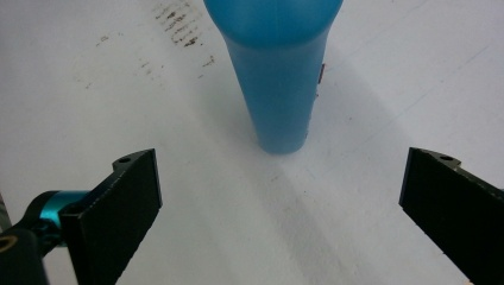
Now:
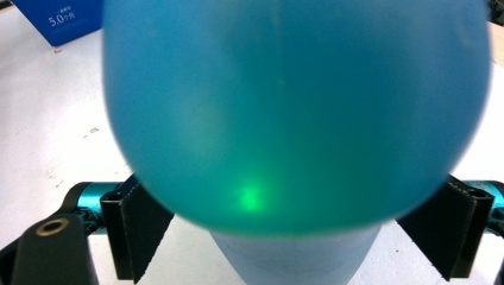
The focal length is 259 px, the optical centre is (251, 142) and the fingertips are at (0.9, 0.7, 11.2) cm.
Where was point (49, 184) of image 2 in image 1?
[79, 87]
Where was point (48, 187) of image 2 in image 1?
[79, 88]
